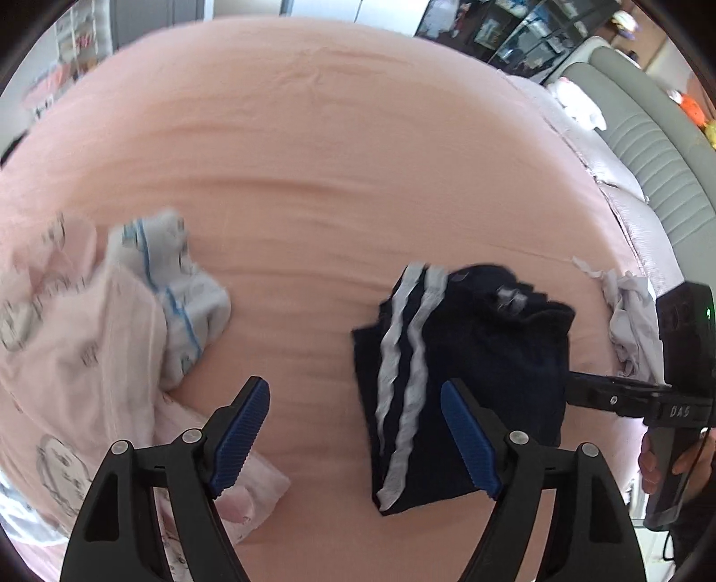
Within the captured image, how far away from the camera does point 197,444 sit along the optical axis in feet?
0.218

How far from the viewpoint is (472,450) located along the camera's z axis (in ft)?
0.257

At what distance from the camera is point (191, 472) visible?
0.181 ft

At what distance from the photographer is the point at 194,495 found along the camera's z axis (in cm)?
4.8

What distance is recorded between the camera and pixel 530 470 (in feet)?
0.186

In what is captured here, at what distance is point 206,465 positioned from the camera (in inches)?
2.45

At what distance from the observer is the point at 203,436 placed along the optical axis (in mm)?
70

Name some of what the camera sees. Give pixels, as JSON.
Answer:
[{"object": "pink bedsheet", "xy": [313, 147]}, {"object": "small white crumpled cloth", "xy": [631, 313]}]

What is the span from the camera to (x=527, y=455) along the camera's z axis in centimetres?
6.2
